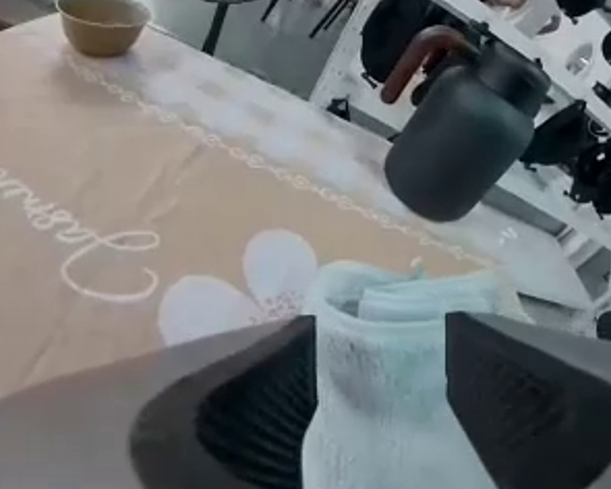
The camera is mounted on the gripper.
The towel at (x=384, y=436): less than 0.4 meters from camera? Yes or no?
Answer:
Yes
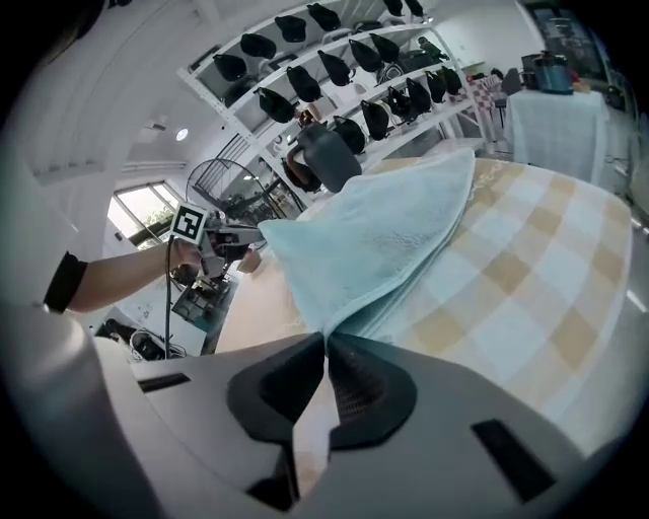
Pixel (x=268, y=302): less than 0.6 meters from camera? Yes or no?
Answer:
Yes
